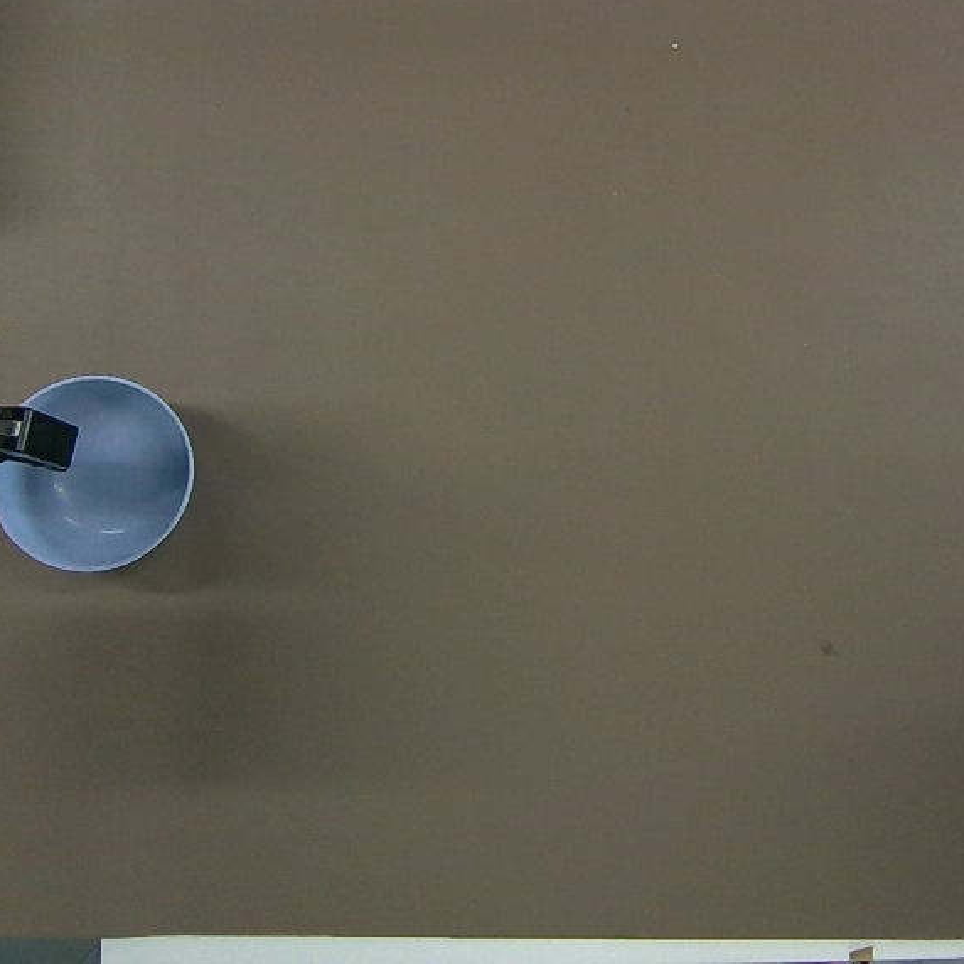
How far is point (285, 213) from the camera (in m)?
0.87
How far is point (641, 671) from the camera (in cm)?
83.5
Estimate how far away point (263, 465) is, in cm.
85.0
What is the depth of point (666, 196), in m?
0.88
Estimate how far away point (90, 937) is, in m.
0.81
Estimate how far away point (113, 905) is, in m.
0.81
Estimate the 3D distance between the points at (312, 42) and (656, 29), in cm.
26.5
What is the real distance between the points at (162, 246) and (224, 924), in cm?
49.0
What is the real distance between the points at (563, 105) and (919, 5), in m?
0.28
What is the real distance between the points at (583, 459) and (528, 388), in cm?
6.6
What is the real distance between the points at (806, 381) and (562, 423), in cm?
18.3
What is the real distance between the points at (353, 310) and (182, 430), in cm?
14.8
